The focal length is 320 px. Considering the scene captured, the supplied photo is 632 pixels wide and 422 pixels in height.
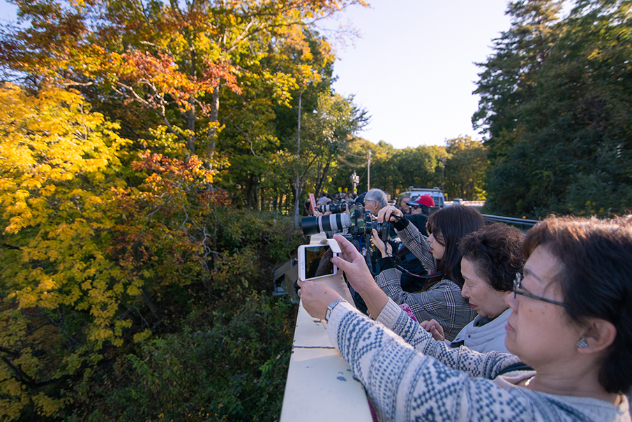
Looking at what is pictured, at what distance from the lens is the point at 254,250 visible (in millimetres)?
9871

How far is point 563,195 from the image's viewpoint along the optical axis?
14.4 meters

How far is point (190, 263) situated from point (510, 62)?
25106mm

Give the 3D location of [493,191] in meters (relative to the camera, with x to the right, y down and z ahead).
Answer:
(10.13, -1.12, 18.78)

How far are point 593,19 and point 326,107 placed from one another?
38.6 feet

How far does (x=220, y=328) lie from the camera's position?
4282mm

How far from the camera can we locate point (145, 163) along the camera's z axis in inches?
259

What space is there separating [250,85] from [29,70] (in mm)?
5314

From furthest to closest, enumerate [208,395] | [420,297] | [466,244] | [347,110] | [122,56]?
[347,110]
[122,56]
[208,395]
[420,297]
[466,244]

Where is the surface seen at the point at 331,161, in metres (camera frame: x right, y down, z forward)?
(0.98, -3.13, 20.77)

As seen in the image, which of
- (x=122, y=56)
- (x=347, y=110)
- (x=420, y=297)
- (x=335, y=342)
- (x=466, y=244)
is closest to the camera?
(x=335, y=342)

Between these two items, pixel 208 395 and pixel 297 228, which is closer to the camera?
pixel 208 395

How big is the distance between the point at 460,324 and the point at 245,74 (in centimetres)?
925

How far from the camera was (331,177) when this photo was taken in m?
26.3

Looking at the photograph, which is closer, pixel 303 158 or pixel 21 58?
pixel 21 58

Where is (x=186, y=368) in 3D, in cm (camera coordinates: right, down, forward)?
(-157, 191, 382)

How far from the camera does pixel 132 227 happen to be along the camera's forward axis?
6.38 meters

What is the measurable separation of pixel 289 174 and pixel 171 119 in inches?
174

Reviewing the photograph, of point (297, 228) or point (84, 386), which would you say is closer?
point (84, 386)

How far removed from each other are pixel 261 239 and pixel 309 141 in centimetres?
717

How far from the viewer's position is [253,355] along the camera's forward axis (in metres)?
3.76

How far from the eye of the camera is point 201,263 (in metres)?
7.31

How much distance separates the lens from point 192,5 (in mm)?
8661
